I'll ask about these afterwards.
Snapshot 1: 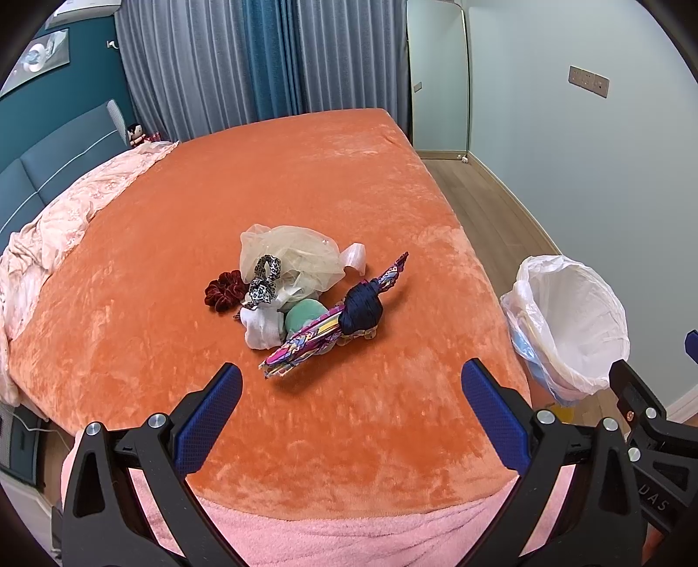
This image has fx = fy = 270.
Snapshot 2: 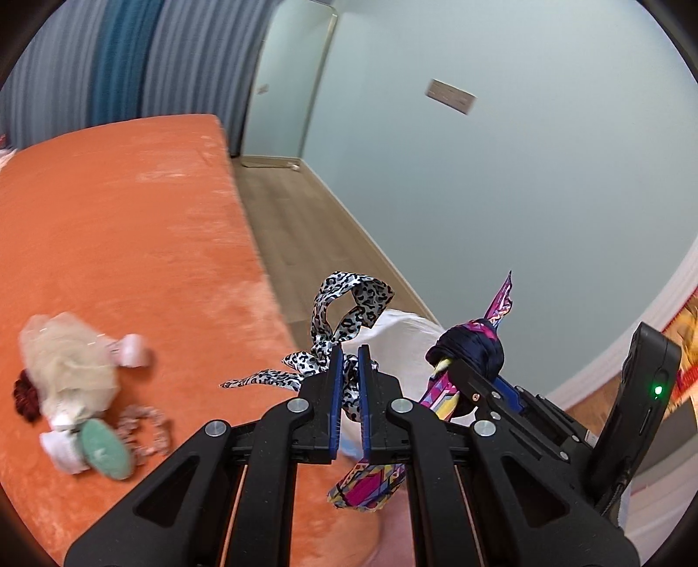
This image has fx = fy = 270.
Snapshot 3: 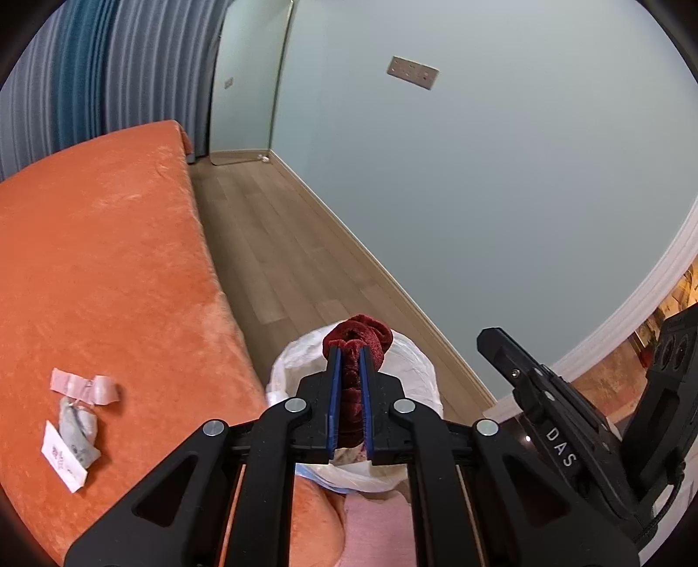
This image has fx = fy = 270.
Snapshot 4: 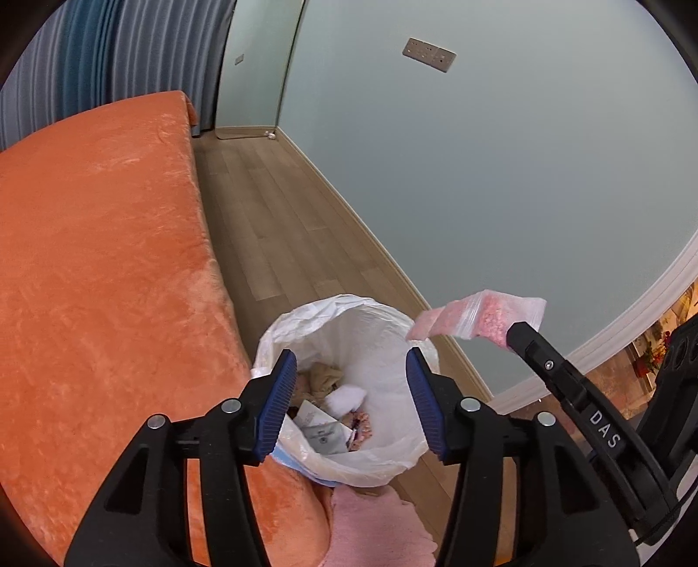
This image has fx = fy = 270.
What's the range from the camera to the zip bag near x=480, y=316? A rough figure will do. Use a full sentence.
Seen from the camera, the zip bag near x=480, y=316 lies at a depth of 169 mm.
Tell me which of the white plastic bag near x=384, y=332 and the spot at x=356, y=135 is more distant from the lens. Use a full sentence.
Between the white plastic bag near x=384, y=332 and the spot at x=356, y=135, the one lying at greater depth is the spot at x=356, y=135.
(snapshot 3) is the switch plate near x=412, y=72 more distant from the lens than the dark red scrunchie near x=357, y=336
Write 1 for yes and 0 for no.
1
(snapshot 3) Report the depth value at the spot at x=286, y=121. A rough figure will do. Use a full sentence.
The camera sees the spot at x=286, y=121 at a depth of 1617 mm.
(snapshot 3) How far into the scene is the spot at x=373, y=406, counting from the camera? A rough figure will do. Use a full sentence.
In camera coordinates, the spot at x=373, y=406 has a depth of 79 mm.
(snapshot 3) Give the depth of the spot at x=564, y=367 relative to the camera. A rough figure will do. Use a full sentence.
From where the picture was taken, the spot at x=564, y=367 is about 670 mm away.
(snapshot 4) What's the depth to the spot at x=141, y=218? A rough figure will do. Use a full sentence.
The depth of the spot at x=141, y=218 is 388 mm.
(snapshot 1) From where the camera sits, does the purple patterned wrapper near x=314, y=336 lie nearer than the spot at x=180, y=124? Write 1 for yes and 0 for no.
1
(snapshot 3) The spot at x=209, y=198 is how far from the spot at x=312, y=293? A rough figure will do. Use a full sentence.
The 3D distance between the spot at x=312, y=293 and the spot at x=209, y=198 comes to 912 mm.
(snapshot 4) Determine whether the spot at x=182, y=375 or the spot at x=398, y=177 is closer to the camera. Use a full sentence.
Depth-wise, of the spot at x=182, y=375 and the spot at x=398, y=177, the nearer is the spot at x=182, y=375.
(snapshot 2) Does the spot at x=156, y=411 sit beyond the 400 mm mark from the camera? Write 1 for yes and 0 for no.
0
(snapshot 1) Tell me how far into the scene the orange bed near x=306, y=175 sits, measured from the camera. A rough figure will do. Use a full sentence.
The range from the camera to the orange bed near x=306, y=175 is 720 mm.
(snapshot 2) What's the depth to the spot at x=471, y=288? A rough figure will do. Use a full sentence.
The spot at x=471, y=288 is at a depth of 1005 mm.
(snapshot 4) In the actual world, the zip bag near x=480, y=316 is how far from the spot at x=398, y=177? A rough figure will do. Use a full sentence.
The vector from the zip bag near x=480, y=316 to the spot at x=398, y=177 has a length of 1013 mm.
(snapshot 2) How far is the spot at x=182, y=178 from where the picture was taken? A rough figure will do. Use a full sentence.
From where the picture was taken, the spot at x=182, y=178 is about 590 mm away.
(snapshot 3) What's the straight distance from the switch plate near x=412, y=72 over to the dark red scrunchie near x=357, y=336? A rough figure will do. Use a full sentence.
Between the switch plate near x=412, y=72 and the dark red scrunchie near x=357, y=336, the distance is 1128 mm.
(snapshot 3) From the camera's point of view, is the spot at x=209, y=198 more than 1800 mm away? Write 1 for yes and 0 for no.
0
